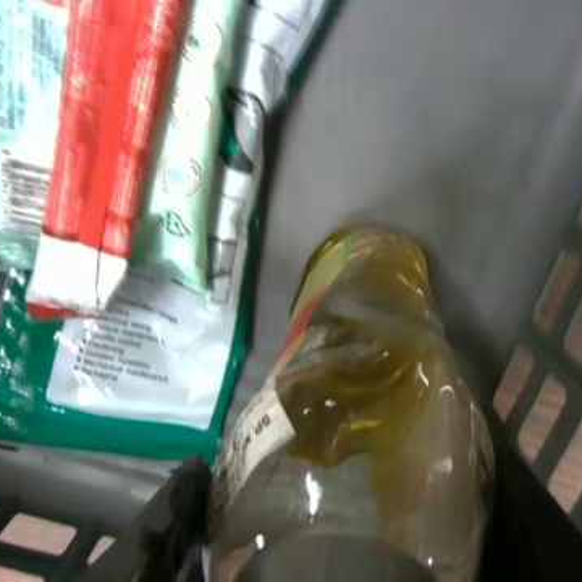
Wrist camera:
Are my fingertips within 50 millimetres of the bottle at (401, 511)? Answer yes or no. Yes
